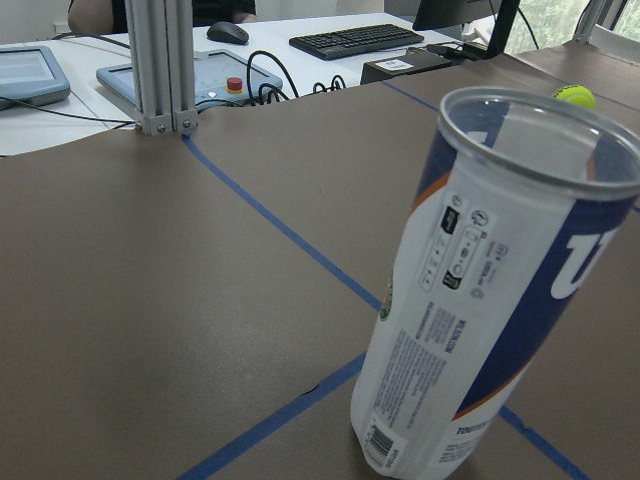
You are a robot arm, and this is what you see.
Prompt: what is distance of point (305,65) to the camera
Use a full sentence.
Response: Relative to the camera, point (305,65) sits at a depth of 44.7 inches.

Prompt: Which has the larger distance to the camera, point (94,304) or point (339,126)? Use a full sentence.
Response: Comparing point (94,304) with point (339,126), the object at greater depth is point (339,126).

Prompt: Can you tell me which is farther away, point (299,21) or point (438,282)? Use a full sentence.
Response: In terms of distance to the camera, between point (299,21) and point (438,282) the larger belongs to point (299,21).

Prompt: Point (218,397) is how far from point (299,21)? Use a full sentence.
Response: A string stretched from point (299,21) to point (218,397) would measure 54.8 inches.

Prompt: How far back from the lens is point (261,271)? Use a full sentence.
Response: Point (261,271) appears at a camera distance of 15.7 inches.

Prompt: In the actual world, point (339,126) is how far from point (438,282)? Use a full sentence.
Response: Taking depth into account, point (339,126) and point (438,282) are 19.5 inches apart.

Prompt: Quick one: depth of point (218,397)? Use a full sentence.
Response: The estimated depth of point (218,397) from the camera is 11.9 inches.

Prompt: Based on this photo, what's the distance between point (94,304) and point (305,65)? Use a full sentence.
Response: distance from point (94,304) to point (305,65) is roughly 36.5 inches

